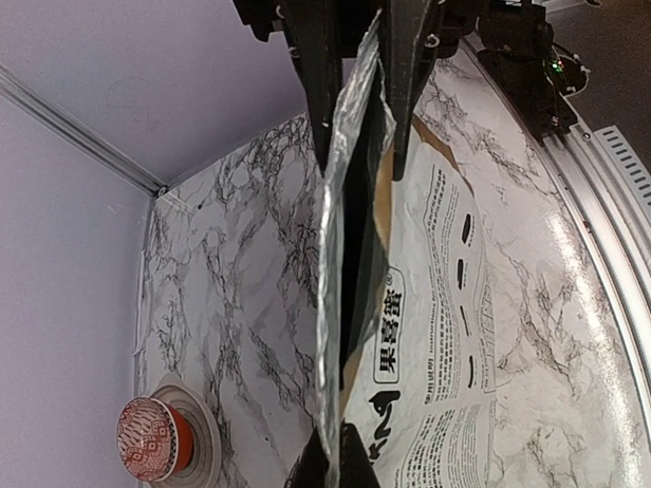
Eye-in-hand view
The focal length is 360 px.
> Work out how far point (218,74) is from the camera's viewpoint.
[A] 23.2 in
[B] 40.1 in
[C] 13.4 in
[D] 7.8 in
[A] 23.2 in
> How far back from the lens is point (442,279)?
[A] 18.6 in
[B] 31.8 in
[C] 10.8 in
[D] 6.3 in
[D] 6.3 in
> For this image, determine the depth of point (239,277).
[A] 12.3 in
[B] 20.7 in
[B] 20.7 in
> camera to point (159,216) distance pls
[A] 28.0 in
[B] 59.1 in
[A] 28.0 in
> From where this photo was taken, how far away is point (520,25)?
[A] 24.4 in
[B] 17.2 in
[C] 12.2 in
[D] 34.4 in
[C] 12.2 in
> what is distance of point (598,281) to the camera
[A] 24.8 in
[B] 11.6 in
[B] 11.6 in
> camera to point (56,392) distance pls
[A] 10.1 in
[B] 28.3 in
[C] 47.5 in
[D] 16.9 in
[D] 16.9 in
